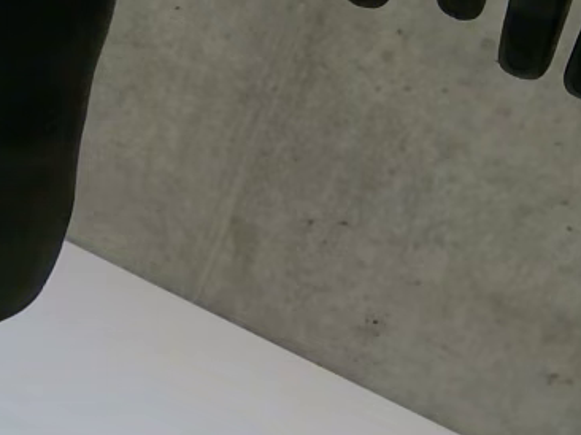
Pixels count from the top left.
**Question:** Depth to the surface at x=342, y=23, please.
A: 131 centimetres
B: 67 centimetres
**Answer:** B

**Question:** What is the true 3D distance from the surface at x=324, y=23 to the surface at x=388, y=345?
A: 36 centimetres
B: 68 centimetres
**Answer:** A

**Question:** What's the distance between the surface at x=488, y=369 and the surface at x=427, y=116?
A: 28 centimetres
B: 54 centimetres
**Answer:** A

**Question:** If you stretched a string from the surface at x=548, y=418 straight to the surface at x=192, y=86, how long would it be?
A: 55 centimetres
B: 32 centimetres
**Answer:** A

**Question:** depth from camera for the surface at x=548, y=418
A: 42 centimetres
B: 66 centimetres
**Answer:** B

